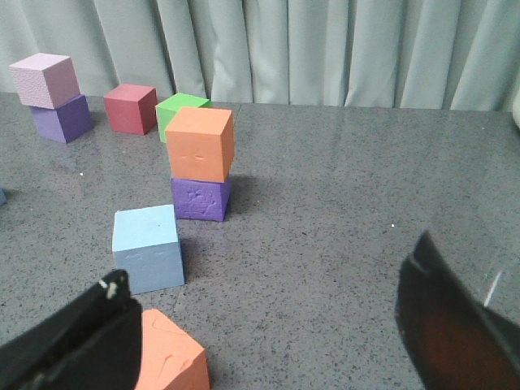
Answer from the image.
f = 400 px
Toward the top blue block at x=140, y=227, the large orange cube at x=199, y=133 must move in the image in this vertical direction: down.
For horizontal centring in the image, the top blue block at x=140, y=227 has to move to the right.
